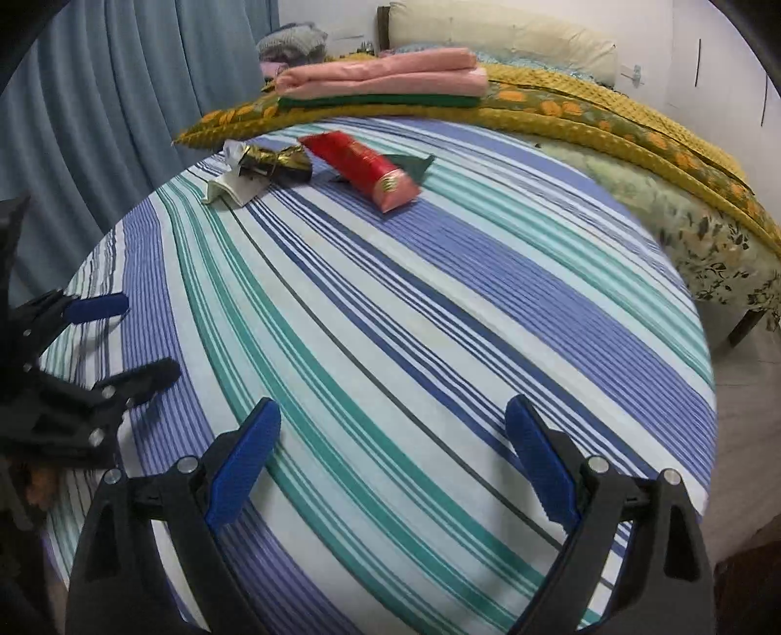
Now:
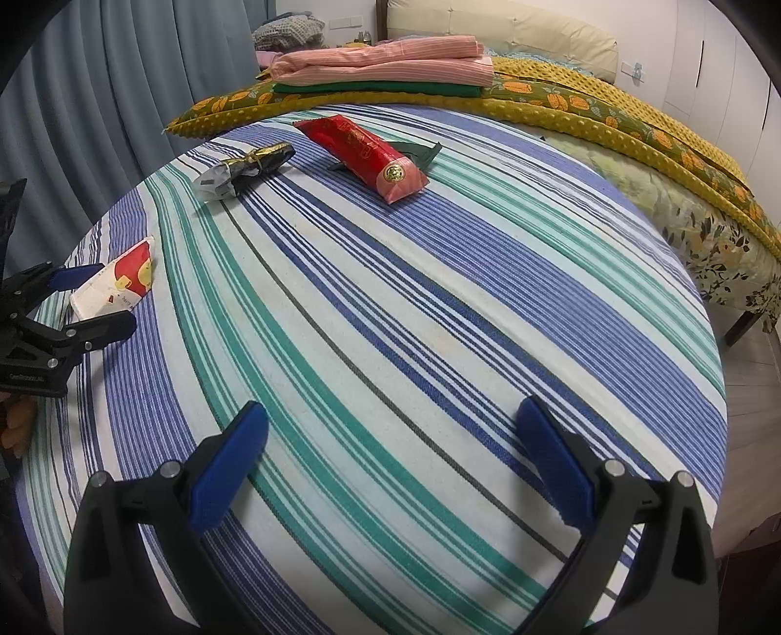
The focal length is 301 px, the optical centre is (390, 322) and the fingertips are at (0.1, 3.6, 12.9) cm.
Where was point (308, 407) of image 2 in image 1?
[314, 395]
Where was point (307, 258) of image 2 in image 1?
[311, 262]
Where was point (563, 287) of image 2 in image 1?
[546, 286]
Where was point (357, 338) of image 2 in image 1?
[356, 333]
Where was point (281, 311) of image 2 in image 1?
[288, 309]
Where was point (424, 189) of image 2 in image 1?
[417, 198]
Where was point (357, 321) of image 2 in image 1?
[355, 317]
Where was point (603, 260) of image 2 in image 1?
[588, 260]
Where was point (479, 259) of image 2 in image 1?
[466, 261]
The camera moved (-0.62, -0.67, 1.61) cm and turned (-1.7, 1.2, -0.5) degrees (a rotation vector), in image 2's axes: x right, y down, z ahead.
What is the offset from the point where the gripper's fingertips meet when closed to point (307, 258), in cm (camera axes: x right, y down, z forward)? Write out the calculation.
In image 1: (311, 262)
Lens distortion: small
Corrected for the turn = (311, 262) rotated by (1.7, -1.2, 0.5) degrees = (304, 252)
Shift in y = 252 − 258 = -6 px, too small to triangulate
Estimated depth ≈ 16.5 cm
Right of the camera ≈ -4.7 cm
Down from the camera ≈ -3.7 cm
From the fingertips = (right, down, depth) − fingertips = (-4.7, -3.7, 16.5) − (0.1, 3.6, 12.9) = (-4.8, -7.3, 3.6) cm
Between the fingers? no
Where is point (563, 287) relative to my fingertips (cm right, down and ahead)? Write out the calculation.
In image 1: (546, 286)
Lens distortion: too large to triangulate
Estimated depth ≈ 14.8 cm
Right of the camera ≈ 9.7 cm
Down from the camera ≈ -2.0 cm
From the fingertips = (right, down, depth) − fingertips = (9.7, -2.0, 14.8) − (0.1, 3.6, 12.9) = (9.6, -5.6, 1.9) cm
Between the fingers? no
